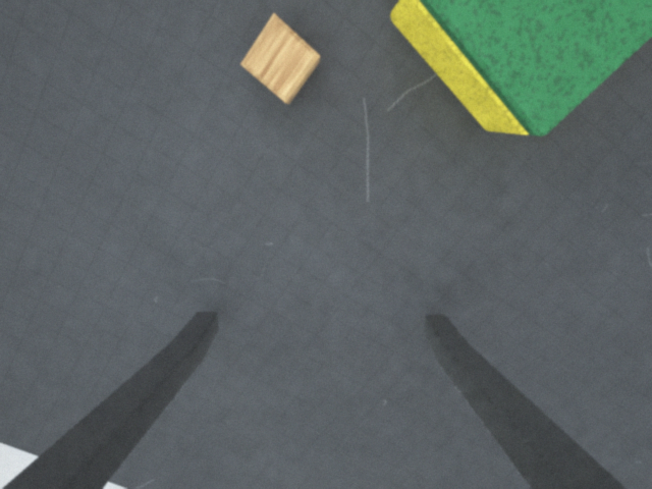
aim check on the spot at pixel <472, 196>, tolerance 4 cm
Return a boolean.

False

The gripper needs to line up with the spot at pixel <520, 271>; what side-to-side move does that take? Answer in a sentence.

The TCP must translate sideways to align with the spot at pixel <520, 271>, by 9 cm to the right.

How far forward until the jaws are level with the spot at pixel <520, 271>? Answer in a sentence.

Ignoring sideways offset, the spot at pixel <520, 271> is ahead of the fingertips along the approach axis by 1 cm.

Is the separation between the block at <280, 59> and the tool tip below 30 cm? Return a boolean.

True

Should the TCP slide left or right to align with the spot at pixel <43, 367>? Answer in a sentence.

The spot at pixel <43, 367> lies to the gripper's left.

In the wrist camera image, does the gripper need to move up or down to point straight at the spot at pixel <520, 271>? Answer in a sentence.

In image space, the end effector points at the spot at pixel <520, 271> after moving up.

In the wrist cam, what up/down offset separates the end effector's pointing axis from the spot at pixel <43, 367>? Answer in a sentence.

In the gripper frame, the vertical correction needed to align with the spot at pixel <43, 367> is 3 cm down.

